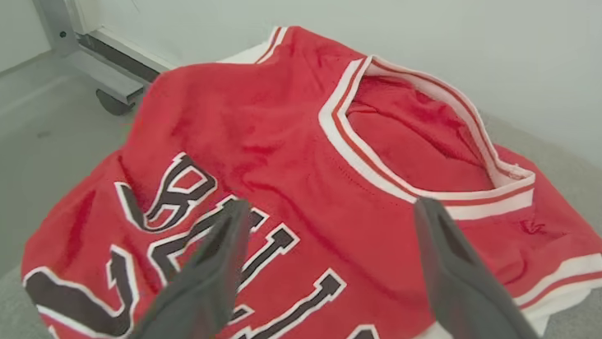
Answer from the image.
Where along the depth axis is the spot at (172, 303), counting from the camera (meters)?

approx. 0.073 m

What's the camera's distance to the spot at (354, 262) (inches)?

approx. 7.3 in

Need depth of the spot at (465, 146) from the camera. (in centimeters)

approx. 26.9 cm

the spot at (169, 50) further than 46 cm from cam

yep

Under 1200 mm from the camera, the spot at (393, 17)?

yep

